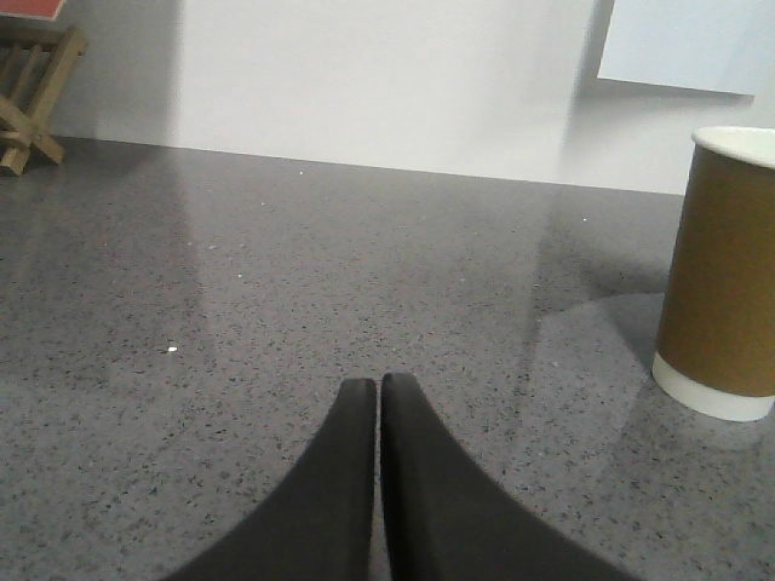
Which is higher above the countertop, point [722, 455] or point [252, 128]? point [252, 128]
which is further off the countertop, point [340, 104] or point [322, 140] point [340, 104]
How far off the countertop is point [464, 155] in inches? 0.7 inches
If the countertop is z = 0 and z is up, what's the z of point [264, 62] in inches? 3.9 inches
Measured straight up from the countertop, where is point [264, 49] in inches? 4.3 inches
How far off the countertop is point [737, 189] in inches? 4.3 inches
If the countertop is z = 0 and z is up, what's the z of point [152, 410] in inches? 0.0 inches
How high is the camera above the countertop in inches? 6.9 inches
